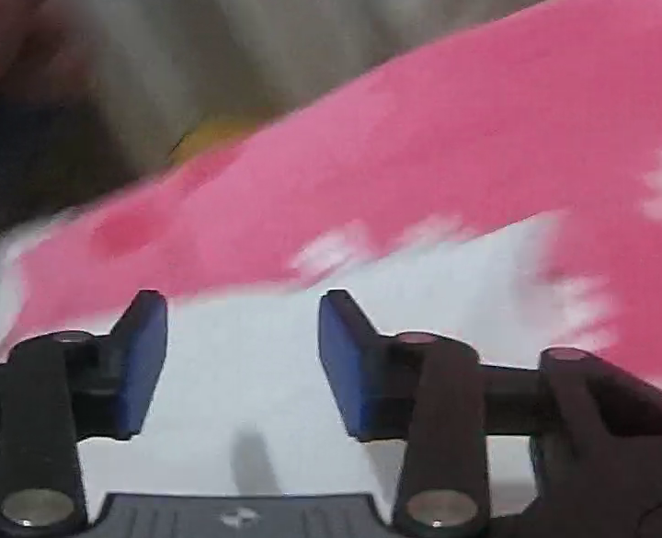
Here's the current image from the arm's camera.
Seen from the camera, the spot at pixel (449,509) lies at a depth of 6.4 cm.
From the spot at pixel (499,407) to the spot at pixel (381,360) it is 2.0 cm.
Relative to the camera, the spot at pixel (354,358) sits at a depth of 10.5 cm.
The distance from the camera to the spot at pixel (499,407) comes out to 9.2 cm.
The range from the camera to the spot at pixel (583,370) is 9.2 cm.
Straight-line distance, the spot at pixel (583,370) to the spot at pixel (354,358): 3.4 cm.
